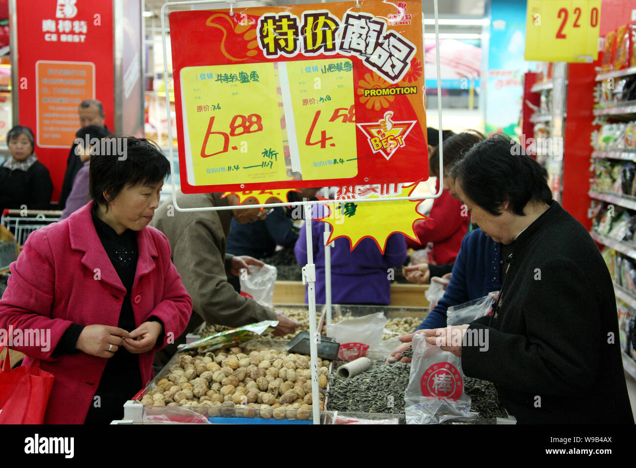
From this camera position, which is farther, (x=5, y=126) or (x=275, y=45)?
(x=5, y=126)

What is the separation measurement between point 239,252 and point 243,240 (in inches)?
4.3

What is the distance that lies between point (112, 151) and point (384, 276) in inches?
77.8

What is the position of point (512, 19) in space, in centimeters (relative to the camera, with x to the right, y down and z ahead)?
(319, -351, 892)

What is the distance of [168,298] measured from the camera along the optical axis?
2.12 meters

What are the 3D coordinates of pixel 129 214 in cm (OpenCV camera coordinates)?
(-65, -7, 188)

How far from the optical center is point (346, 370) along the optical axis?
89.0 inches

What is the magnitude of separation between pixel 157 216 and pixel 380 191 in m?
1.21

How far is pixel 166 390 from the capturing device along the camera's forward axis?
199cm

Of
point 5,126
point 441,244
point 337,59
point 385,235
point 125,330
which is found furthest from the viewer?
point 5,126

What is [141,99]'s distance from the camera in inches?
253

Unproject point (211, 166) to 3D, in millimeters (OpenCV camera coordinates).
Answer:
(-315, -200, 1606)

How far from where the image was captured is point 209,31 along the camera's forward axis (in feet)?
5.28

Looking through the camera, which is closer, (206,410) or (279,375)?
(206,410)

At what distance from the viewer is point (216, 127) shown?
5.23ft

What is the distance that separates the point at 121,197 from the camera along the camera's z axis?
6.10ft

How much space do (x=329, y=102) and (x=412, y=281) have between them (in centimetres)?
217

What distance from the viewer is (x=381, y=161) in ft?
5.30

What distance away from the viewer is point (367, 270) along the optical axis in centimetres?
335

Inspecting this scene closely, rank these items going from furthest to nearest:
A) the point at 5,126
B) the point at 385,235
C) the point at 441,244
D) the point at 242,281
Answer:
the point at 5,126, the point at 441,244, the point at 242,281, the point at 385,235

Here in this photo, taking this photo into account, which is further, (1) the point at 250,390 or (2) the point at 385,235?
(2) the point at 385,235

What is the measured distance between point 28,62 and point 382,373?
210 inches
